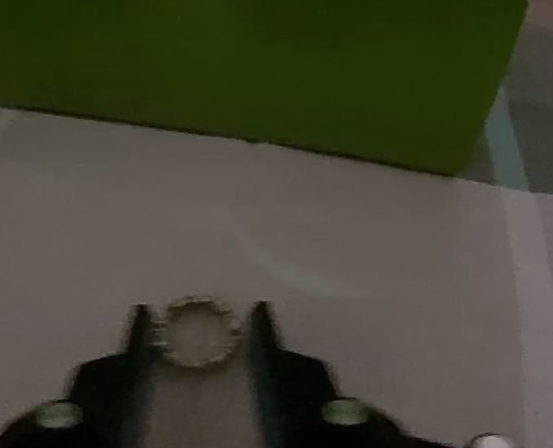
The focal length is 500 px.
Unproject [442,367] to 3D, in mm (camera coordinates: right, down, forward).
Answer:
(47, 40, 132)

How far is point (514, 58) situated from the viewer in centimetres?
24.6

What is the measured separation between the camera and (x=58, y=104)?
0.179 metres

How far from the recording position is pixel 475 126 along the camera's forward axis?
0.523ft

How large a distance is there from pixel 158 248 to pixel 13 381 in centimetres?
5.9

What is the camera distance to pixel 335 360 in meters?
0.131

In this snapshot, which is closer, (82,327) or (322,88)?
(82,327)

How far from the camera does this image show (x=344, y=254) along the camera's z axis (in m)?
0.154

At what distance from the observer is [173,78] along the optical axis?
0.533 feet

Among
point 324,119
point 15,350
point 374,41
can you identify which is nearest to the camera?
point 15,350

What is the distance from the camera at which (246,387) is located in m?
0.124

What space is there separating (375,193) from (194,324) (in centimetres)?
7.8

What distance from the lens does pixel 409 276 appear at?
0.151 meters

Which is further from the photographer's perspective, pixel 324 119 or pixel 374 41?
pixel 324 119

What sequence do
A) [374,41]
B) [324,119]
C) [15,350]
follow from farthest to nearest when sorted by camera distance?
1. [324,119]
2. [374,41]
3. [15,350]

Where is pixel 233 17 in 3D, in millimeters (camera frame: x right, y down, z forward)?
(-12, -62, 142)

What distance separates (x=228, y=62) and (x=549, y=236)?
0.427 feet

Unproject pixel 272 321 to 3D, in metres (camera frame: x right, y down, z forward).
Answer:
(-0.001, 0.022, 0.114)

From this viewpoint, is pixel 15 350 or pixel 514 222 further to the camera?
pixel 514 222

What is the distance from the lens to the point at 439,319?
5.58 inches

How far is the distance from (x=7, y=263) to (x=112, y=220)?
0.120ft

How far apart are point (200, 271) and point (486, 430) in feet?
0.309

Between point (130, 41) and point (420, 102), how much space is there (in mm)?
97
